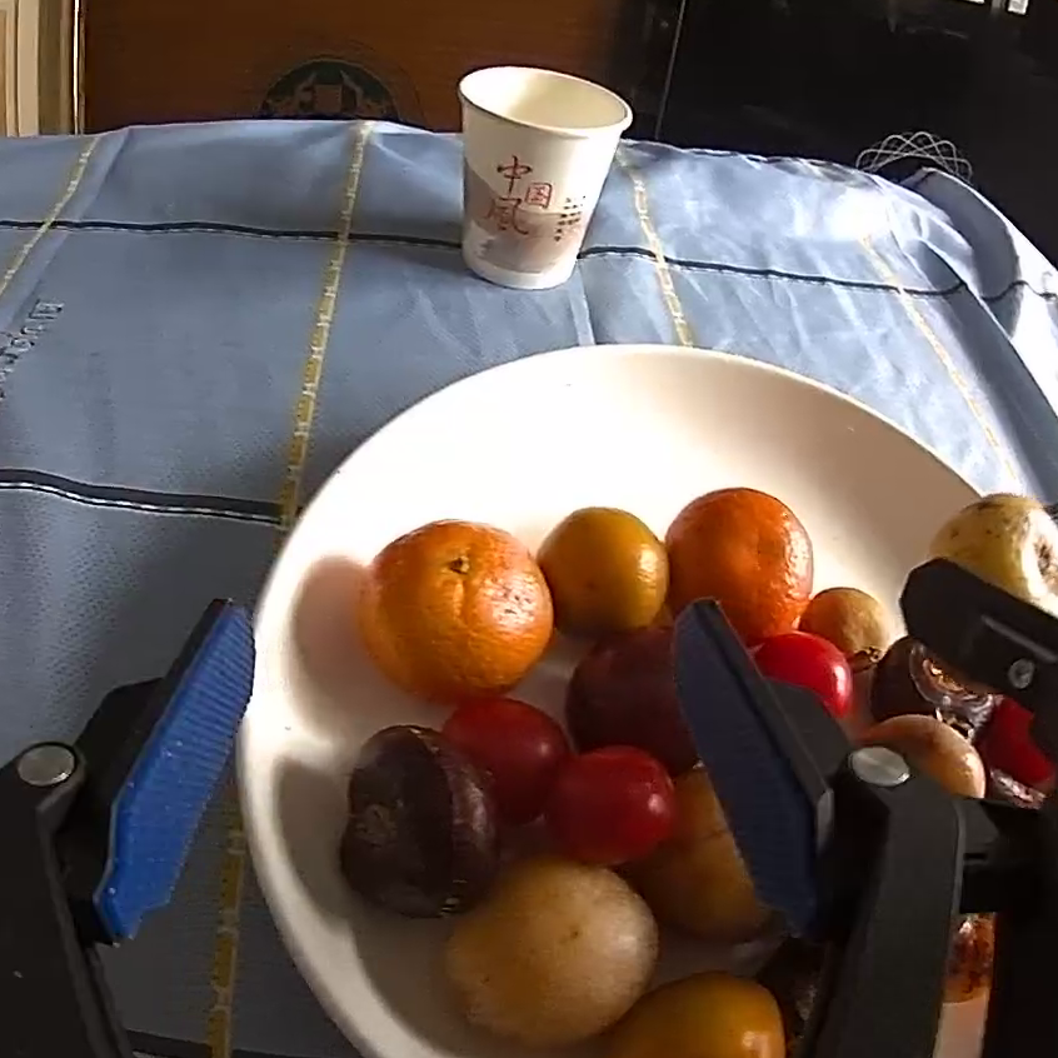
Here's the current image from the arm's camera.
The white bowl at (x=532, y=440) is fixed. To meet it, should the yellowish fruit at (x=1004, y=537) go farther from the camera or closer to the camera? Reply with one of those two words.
Farther.
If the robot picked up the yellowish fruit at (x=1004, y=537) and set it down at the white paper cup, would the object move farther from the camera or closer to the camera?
Farther.
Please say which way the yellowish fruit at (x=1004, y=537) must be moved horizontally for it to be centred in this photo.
Left.
